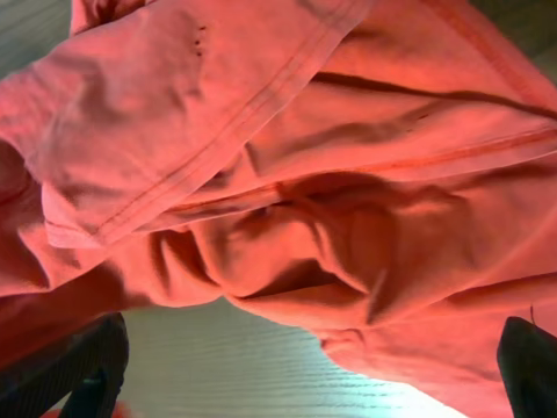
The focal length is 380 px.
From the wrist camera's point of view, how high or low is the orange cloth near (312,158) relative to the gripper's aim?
up: 1.2 cm
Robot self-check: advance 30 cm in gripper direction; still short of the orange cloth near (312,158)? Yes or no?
no
